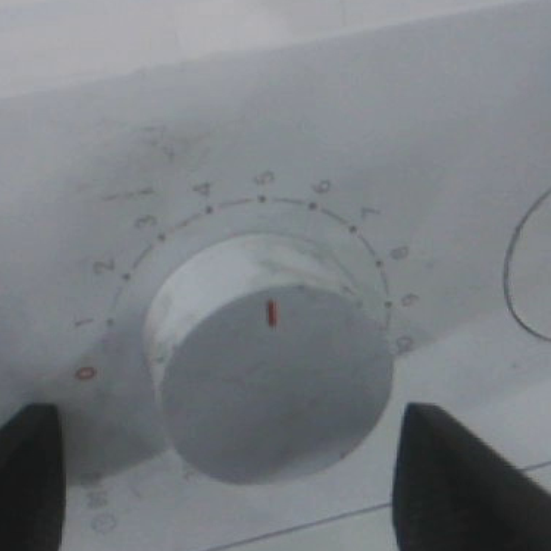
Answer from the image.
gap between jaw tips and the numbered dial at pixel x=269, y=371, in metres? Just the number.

0.022

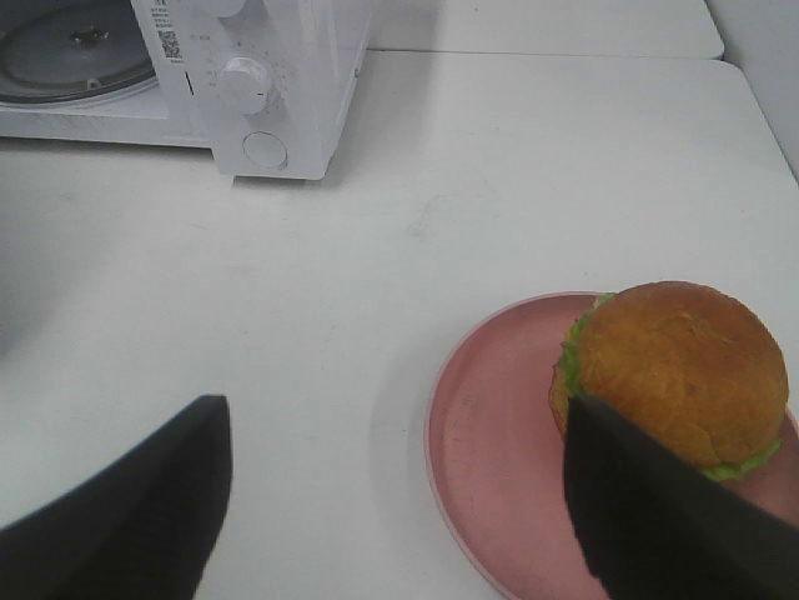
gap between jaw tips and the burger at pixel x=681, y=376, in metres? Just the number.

0.227

